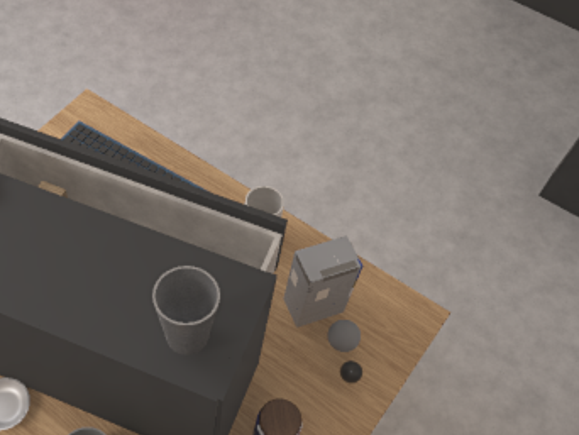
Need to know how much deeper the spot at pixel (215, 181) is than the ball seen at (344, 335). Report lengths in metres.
About 0.23m further away.
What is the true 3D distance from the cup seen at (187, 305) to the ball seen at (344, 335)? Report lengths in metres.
Looks like 0.41m.
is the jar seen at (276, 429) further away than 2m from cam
No.
